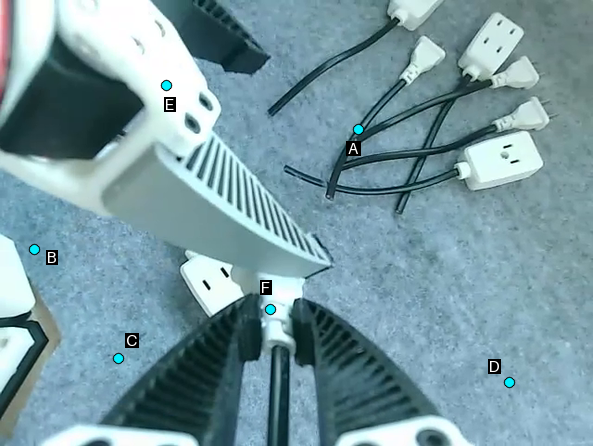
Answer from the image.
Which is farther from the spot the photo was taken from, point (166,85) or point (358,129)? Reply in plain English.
Of point (166,85) and point (358,129), the one farther from the camera is point (358,129).
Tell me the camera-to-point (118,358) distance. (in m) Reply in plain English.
Point (118,358) is at a depth of 0.228 m.
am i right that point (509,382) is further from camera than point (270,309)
Yep.
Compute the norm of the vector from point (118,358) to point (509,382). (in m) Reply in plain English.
The direct distance between point (118,358) and point (509,382) works out to 0.230 m.
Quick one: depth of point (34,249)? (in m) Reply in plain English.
Measured from the camera, point (34,249) is 0.239 m away.
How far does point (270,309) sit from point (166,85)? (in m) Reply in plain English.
The distance separating point (166,85) and point (270,309) is roughly 0.067 m.
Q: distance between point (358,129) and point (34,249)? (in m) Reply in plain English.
From point (358,129) to point (34,249) it is 0.216 m.
